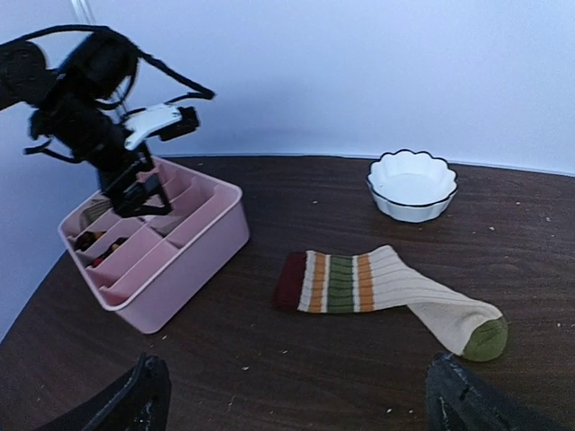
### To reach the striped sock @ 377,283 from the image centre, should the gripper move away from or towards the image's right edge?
towards

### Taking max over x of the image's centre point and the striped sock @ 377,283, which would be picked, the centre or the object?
the object

